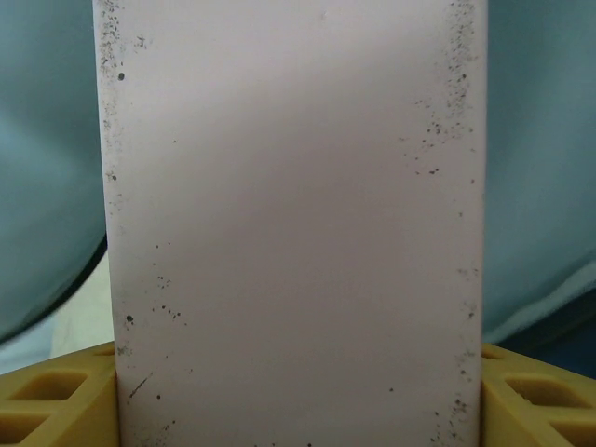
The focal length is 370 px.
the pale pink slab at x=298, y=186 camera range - 6cm.
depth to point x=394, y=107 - 6cm.
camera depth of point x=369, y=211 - 6cm.
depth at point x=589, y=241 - 15cm.
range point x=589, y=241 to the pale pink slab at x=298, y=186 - 15cm.
